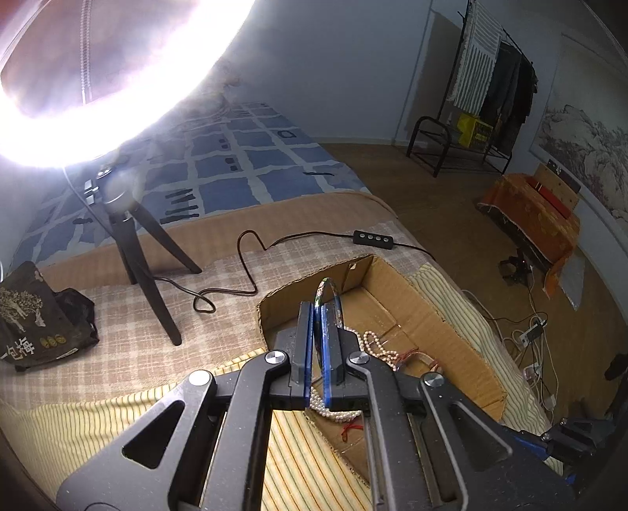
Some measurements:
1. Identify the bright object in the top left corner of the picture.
It is a lit, ring-shaped lamp.
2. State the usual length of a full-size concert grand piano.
About 2.7 metres (9 feet)
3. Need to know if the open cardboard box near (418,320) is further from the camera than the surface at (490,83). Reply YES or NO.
NO
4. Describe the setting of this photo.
It is a bedroom with a wooden-looking floor, seen from over a bed covered in patterned fabrics.
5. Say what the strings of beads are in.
An open cardboard box
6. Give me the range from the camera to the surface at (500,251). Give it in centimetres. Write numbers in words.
one hundred three centimetres
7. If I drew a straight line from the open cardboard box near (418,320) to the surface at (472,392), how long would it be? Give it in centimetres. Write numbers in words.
twelve centimetres
